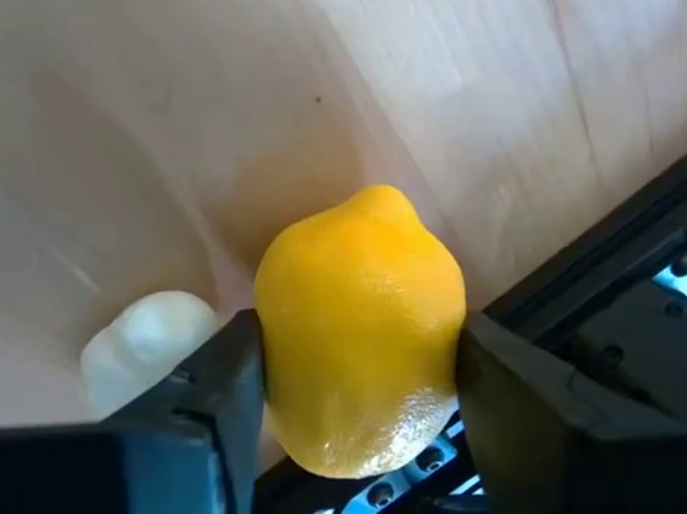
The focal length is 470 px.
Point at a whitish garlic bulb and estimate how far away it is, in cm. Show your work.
Location: (153, 347)
Edge pixels: (85, 395), (198, 296)
Span in pixels = √((198 - 85)² + (395 - 296)²) = 150 px
Actual span ≈ 3.4 cm
Distance from the camera = focal length · actual span / span in pixels = 470 · 3.4 / 150 = 10.7 cm
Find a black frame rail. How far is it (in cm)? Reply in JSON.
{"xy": [645, 267], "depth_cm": 14.2}
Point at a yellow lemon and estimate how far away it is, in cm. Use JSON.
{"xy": [362, 356], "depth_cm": 9.2}
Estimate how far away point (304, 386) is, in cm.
9.5
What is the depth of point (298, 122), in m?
0.103
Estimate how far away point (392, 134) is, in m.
0.112
